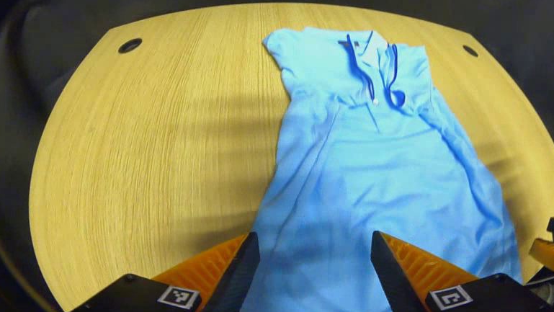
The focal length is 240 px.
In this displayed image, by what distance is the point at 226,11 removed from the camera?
423 mm

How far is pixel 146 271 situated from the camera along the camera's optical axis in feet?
0.610

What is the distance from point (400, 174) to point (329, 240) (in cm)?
12.0

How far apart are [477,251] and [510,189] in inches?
5.75

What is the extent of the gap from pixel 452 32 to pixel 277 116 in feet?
2.196

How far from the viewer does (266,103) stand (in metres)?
0.287

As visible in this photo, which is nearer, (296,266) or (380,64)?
(296,266)

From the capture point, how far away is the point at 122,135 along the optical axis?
262 mm

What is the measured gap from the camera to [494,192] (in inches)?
8.12

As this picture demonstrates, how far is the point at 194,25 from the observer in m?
0.393

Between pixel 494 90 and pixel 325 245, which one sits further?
pixel 494 90

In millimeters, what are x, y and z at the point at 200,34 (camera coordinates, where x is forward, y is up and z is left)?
(372, 259, 158)

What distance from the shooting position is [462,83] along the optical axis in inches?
12.93

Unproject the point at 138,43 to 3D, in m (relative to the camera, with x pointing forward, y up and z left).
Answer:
(0.371, 0.259, 0.309)

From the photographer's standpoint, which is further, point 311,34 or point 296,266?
point 311,34

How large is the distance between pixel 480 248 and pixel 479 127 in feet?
0.765

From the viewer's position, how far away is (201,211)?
22.1 centimetres

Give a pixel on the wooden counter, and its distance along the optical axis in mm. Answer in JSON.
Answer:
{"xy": [143, 156], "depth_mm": 249}
